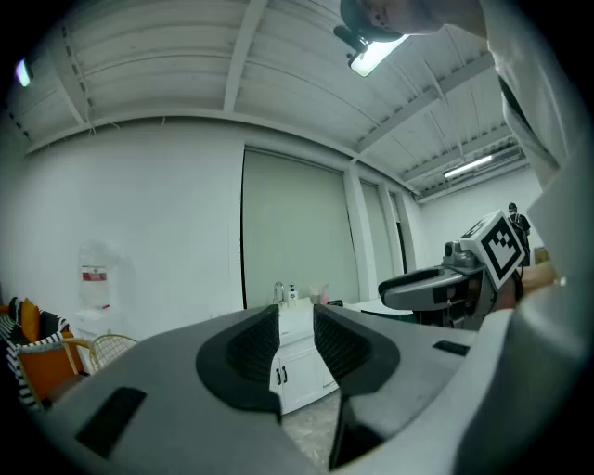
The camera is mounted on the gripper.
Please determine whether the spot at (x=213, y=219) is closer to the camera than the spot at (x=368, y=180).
yes

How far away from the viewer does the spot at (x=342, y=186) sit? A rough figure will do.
2.15 m

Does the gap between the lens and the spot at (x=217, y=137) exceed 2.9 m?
no

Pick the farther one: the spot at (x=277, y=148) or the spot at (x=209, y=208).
the spot at (x=277, y=148)

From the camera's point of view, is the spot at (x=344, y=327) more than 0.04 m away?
yes

